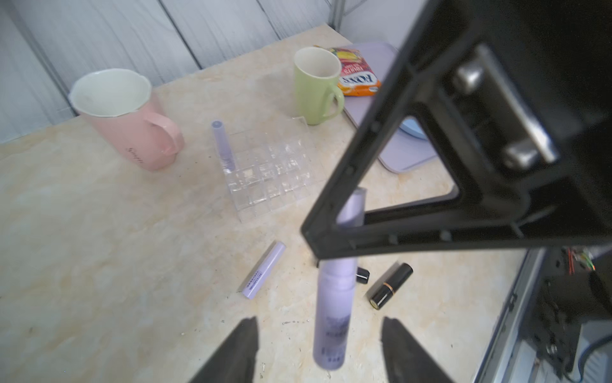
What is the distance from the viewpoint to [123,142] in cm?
27.1

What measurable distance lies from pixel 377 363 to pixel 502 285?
24.7 centimetres

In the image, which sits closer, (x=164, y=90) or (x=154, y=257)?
(x=154, y=257)

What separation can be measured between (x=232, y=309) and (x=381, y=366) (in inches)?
7.78

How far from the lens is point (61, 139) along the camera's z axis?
0.333 metres

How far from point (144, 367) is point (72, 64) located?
1.428 ft

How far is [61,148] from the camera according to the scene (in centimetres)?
32.6

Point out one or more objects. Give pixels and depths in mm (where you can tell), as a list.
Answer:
- standing lilac lipstick [223,146]
- bench [99,232]: 283 mm
- clear organizer [272,185]

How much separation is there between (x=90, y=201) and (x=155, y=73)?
0.893 feet

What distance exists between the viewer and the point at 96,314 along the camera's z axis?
0.244 m

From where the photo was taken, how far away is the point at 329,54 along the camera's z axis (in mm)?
372

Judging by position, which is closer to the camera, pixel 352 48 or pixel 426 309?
pixel 426 309

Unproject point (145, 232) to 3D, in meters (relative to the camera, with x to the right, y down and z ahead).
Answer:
(-0.230, 0.037, 0.292)

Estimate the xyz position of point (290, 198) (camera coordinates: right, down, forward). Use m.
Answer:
(-0.037, -0.006, 0.352)

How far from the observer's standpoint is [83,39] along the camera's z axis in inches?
13.16

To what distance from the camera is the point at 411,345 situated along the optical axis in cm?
7.4

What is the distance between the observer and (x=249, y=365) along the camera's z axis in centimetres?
8.2

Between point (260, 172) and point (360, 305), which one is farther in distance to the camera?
point (260, 172)
